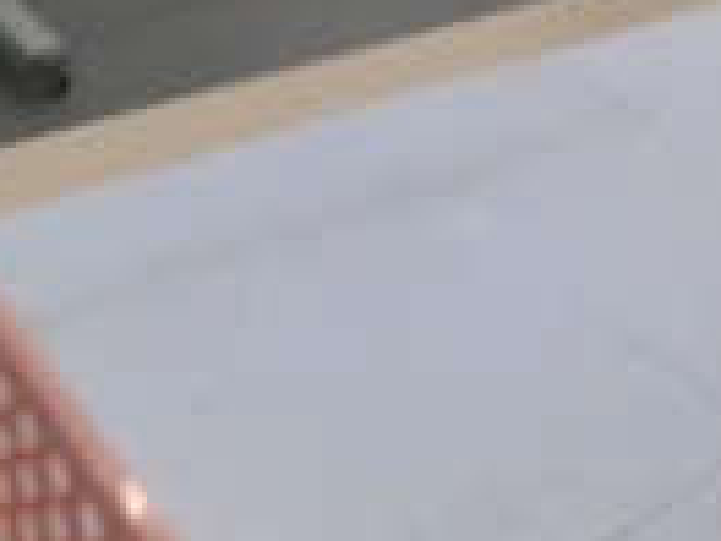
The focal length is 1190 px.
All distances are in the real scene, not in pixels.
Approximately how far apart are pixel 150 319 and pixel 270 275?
4.9cm

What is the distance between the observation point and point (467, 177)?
1.614 ft

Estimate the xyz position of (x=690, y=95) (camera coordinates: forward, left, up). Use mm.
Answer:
(574, -151, 81)

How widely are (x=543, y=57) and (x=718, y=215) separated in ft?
0.46

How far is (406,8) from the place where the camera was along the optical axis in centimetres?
219.6

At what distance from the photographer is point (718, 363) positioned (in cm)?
41.2

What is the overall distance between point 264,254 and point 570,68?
0.22m

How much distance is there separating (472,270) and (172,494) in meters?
0.15

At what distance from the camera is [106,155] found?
509 millimetres

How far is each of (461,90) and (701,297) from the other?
0.536ft

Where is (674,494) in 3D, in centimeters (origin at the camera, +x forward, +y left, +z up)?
(36.0, -9.0, -6.6)

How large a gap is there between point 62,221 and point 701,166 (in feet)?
0.88

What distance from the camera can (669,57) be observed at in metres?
0.60

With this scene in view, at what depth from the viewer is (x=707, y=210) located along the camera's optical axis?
1.611ft

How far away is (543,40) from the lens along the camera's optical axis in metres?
0.65

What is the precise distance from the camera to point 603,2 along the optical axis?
703mm

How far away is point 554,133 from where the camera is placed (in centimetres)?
53.1

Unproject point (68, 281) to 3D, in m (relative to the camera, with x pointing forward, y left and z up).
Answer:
(0.406, 0.103, -0.004)
